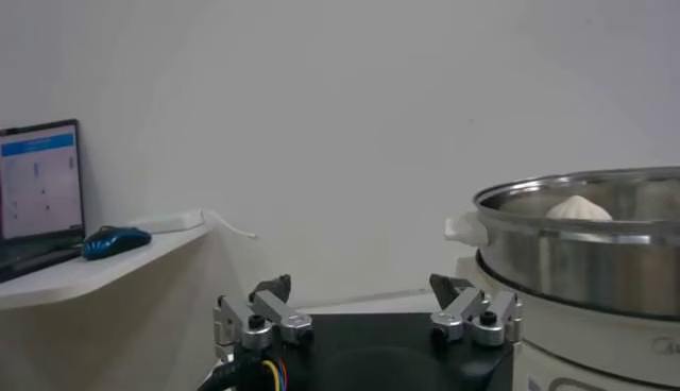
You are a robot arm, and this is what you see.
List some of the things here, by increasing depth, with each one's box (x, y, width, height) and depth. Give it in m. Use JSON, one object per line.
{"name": "metal steamer pot", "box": [474, 167, 206, 154], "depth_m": 0.249}
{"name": "white electric cooker", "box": [444, 167, 236, 224], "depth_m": 0.265}
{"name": "white steamed bun", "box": [546, 196, 67, 25], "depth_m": 0.426}
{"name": "blue computer mouse", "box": [82, 226, 70, 34], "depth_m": 0.507}
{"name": "white power strip", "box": [128, 209, 77, 25], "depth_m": 0.654}
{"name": "black laptop", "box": [0, 120, 85, 162], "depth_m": 0.719}

